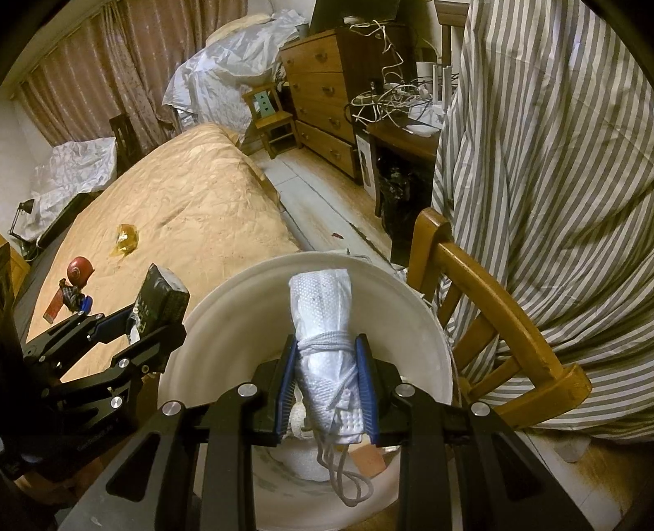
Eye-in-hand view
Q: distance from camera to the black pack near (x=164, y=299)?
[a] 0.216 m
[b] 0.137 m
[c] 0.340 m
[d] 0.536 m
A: [b] 0.137 m
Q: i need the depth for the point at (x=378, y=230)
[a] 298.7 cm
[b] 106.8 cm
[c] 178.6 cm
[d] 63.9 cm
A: [b] 106.8 cm
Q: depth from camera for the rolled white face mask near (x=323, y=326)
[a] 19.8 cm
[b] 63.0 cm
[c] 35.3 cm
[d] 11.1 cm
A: [d] 11.1 cm
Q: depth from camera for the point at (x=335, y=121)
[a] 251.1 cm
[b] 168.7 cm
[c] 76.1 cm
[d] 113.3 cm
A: [d] 113.3 cm
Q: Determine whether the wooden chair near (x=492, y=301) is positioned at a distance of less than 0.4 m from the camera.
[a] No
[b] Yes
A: [b] Yes
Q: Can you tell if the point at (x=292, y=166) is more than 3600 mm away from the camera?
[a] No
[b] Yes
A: [a] No
